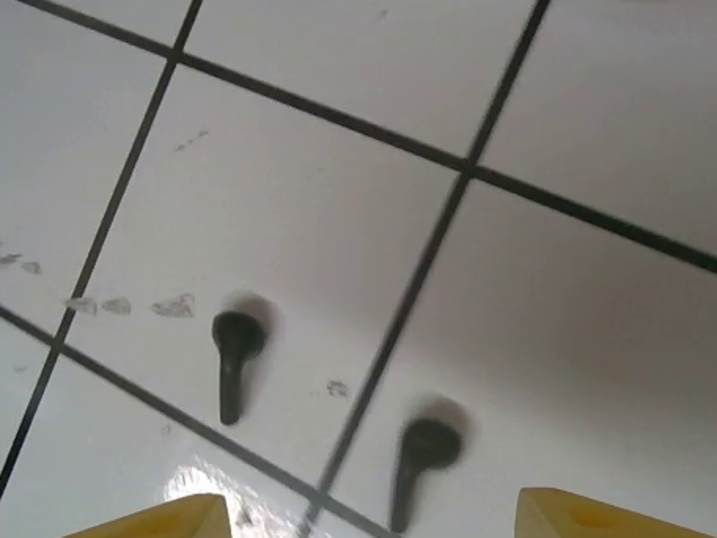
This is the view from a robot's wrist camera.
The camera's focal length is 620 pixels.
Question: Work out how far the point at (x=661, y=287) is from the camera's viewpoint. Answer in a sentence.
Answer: Along the camera's viewing axis, the point at (x=661, y=287) is 153mm out.

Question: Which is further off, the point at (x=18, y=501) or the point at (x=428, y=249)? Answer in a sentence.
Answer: Seen from the camera, of the point at (x=18, y=501) and the point at (x=428, y=249) the further one is the point at (x=18, y=501).

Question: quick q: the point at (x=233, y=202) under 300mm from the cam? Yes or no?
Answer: Yes.

